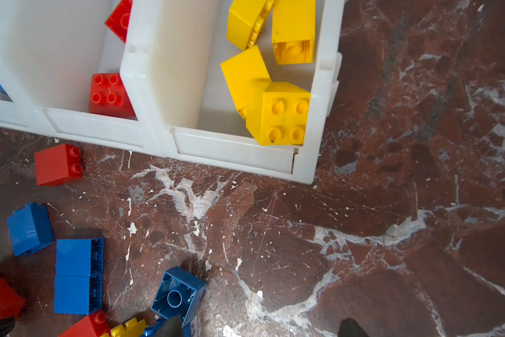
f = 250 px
> If this photo were mirrored top-to-bottom, would the blue lego at (29, 221) appear on the left or right of the yellow square plastic brick at (294, 5)?
left
> If every pixel's x is replaced by the image width minus x, which side of the blue lego at (29, 221) does the yellow square plastic brick at (294, 5) land on, right or left?
left
